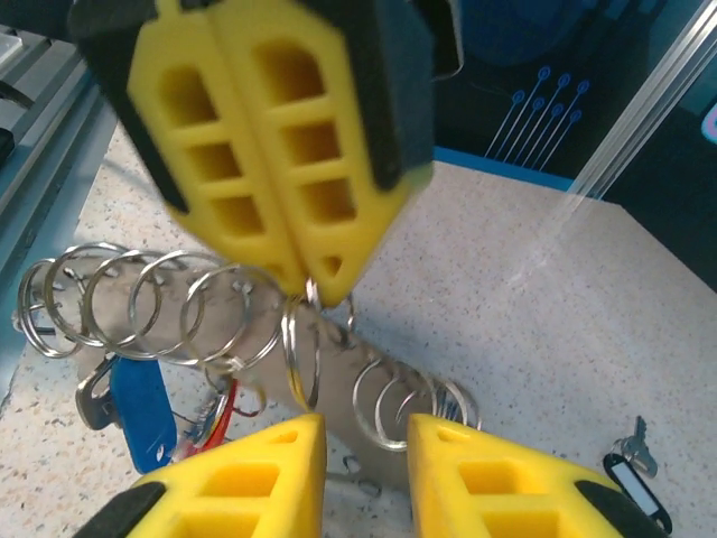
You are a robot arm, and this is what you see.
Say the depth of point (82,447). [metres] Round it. 0.18 m
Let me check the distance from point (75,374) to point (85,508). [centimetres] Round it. 6 cm
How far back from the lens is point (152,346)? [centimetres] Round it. 9 cm
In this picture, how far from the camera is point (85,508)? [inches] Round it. 7 in
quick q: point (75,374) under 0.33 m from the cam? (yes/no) Yes
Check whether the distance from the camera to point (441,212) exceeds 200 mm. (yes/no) Yes
